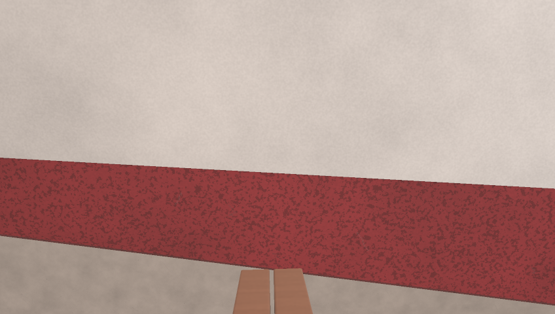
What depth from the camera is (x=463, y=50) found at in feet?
0.48

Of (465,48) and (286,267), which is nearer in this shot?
(465,48)

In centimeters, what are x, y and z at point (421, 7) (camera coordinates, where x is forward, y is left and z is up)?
(14.3, -4.4, 4.5)

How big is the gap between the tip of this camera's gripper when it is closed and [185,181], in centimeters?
7.9

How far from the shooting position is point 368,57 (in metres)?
0.15

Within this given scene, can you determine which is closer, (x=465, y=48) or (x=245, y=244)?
(x=465, y=48)

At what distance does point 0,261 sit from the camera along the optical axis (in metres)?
1.16

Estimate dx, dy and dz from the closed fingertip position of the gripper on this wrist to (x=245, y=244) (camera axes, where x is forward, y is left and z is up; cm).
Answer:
(7.9, 1.1, -0.6)

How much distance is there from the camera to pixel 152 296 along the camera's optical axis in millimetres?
1187

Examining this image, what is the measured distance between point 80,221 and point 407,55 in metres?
0.12

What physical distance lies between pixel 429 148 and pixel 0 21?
14.2 centimetres

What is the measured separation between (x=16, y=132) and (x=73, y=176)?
0.02 meters

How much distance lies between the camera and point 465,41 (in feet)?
0.48

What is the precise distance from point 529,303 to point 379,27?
127.3 centimetres

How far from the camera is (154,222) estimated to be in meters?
0.17

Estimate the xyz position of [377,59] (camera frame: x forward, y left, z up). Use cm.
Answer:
(14.9, -3.1, 3.0)

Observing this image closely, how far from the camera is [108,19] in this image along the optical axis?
145 mm

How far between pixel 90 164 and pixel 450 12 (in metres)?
0.13

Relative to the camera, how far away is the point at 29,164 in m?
0.16

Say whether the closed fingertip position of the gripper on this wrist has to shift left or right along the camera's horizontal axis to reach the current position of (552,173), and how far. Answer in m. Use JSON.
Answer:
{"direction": "right", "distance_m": 0.095}

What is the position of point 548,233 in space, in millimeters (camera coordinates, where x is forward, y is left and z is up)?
(169, -97, -27)

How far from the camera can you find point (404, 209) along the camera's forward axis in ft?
0.54
